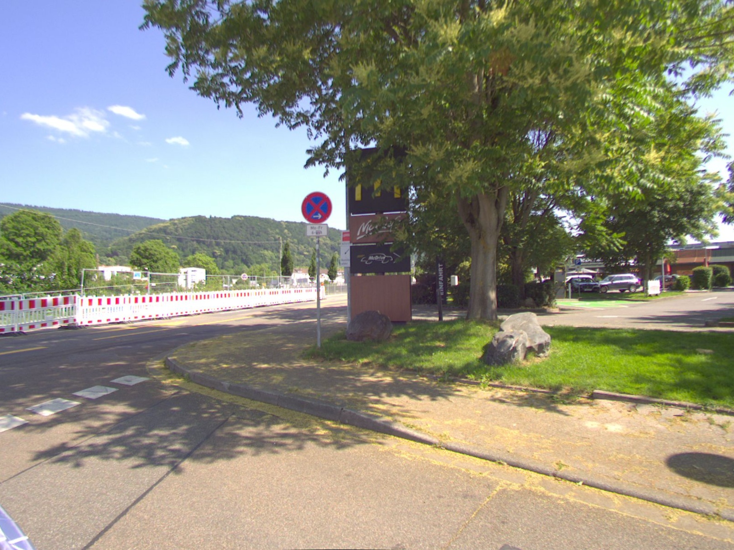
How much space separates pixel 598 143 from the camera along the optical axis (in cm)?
588

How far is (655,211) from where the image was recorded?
29747 millimetres

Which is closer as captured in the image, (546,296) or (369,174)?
(369,174)

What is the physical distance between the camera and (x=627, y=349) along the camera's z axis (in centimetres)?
704

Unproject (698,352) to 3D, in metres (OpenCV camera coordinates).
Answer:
(4.65, 1.05, 6.69)

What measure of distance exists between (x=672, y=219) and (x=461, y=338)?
29.1 meters

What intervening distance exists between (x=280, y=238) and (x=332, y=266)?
1646 centimetres

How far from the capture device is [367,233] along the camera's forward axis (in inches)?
438

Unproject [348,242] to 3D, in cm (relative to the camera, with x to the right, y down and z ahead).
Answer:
(-52, -88, 1261)

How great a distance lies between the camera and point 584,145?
18.4 ft

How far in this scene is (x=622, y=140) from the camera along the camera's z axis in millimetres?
5817

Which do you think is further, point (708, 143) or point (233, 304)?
point (233, 304)

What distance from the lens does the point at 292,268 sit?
5113cm

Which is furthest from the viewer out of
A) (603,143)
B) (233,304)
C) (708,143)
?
(233,304)

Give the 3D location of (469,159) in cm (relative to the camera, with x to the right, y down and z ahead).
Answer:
(134, -148, 610)

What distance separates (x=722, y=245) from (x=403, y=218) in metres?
81.9

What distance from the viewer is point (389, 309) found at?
1094cm

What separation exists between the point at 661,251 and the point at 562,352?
100 ft

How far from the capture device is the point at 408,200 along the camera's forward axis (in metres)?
11.0

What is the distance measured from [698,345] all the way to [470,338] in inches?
130

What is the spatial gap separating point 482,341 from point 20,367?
26.2 feet

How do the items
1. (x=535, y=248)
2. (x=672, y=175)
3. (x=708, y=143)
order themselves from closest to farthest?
(x=672, y=175) → (x=708, y=143) → (x=535, y=248)

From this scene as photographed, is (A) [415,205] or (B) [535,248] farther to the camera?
(B) [535,248]
